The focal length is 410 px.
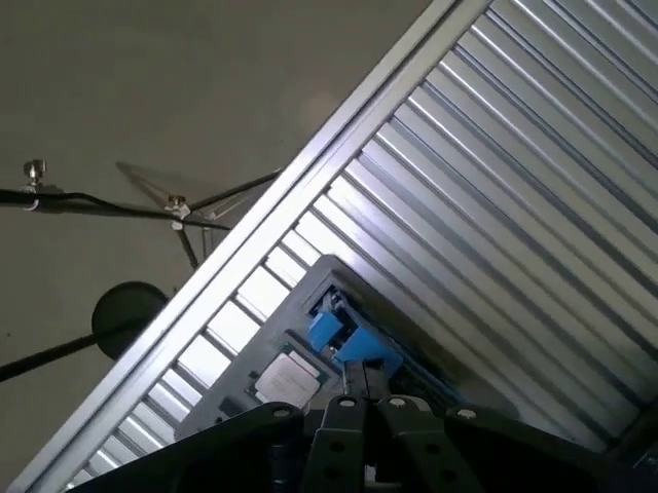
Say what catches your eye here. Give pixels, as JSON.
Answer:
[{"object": "disk", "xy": [344, 340]}]

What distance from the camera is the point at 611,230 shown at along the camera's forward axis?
0.343 meters

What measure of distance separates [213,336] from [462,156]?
264 mm

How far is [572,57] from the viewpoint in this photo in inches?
13.54

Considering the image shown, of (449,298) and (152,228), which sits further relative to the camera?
(152,228)

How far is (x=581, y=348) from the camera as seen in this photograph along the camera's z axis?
34.4 centimetres

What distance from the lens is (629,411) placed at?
351 millimetres

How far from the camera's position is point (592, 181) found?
1.127 ft

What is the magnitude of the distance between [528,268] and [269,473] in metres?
0.312

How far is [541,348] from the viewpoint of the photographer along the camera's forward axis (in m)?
0.345

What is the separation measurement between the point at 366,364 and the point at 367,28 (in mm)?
1203

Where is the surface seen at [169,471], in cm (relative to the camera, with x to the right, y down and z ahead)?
(-3.0, 4.1, 7.5)

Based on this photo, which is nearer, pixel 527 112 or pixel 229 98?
pixel 527 112

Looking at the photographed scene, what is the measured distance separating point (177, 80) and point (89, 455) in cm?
107.3

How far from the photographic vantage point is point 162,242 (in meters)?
1.147

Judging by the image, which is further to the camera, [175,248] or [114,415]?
[175,248]

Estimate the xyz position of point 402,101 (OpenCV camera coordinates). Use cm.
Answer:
(6.4, -13.2, 35.3)

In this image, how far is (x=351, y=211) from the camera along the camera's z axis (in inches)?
13.80
